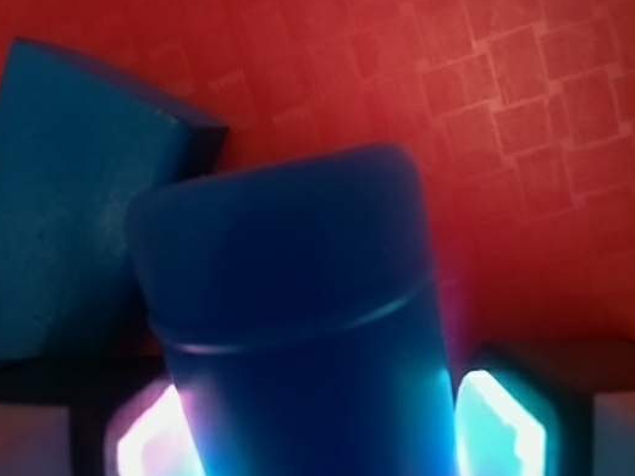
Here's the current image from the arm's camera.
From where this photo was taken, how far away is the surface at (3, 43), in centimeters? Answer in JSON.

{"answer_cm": 8.0}

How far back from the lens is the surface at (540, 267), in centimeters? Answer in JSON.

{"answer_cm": 7.7}

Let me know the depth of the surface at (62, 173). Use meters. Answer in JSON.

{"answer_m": 0.070}

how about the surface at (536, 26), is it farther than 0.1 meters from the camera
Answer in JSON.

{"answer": false}

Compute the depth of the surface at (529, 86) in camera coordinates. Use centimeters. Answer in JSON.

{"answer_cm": 7.2}

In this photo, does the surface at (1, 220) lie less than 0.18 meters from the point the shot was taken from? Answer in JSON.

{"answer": true}

